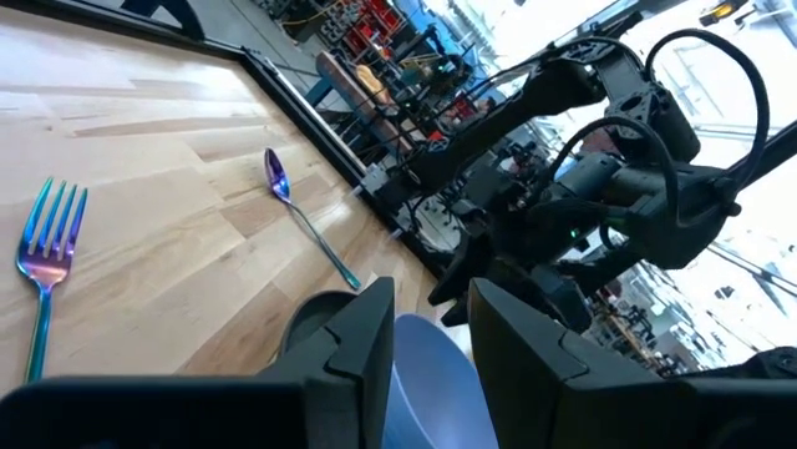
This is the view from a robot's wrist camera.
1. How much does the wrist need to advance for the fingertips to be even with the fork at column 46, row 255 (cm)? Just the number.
11.2
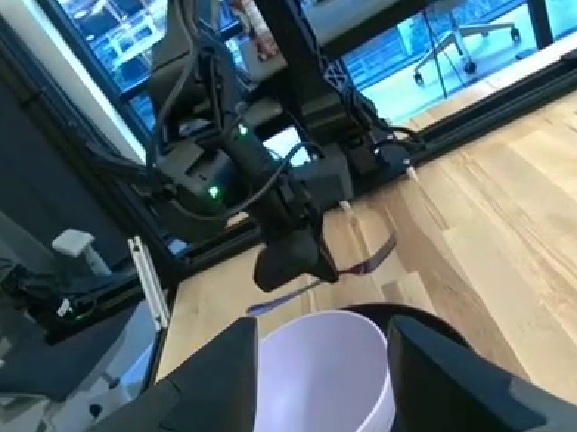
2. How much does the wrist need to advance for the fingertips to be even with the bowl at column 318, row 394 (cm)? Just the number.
26.6
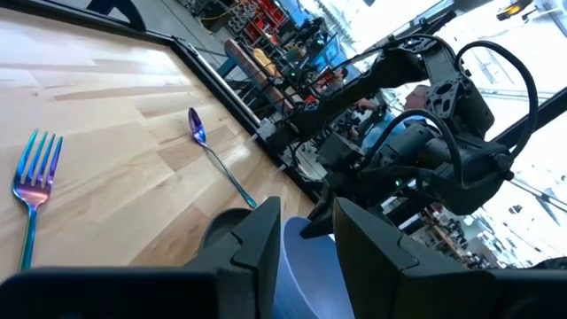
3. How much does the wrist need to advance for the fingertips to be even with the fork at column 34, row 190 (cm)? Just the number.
10.8
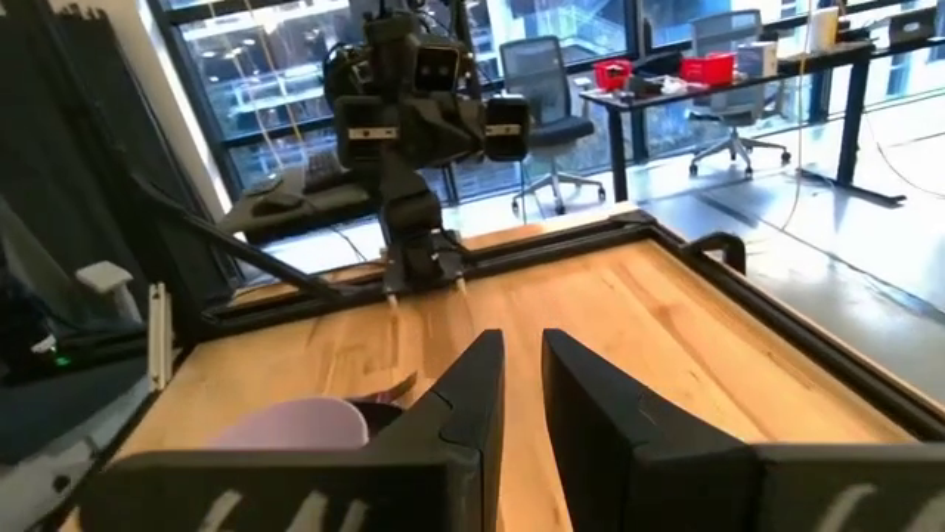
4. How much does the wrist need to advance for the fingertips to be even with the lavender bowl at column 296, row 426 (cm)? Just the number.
23.9
